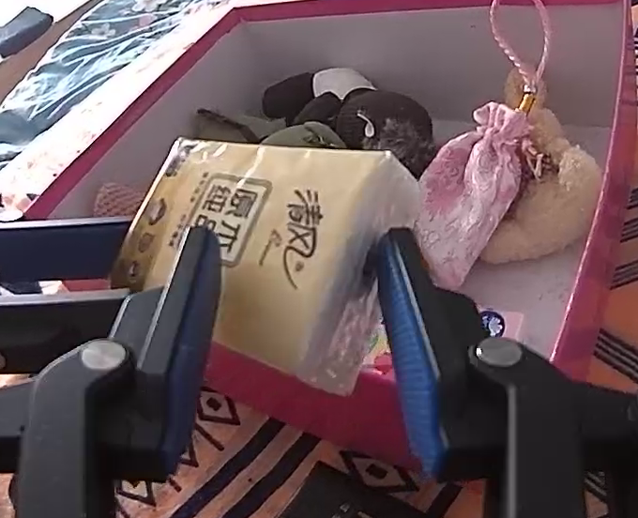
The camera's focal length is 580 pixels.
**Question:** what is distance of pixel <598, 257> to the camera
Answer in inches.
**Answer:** 7.4 in

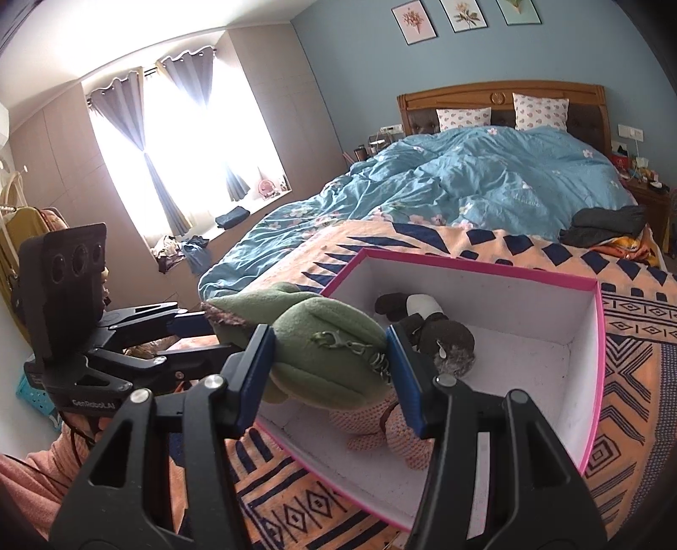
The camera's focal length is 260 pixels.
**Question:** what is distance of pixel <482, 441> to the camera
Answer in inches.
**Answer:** 6.9 in

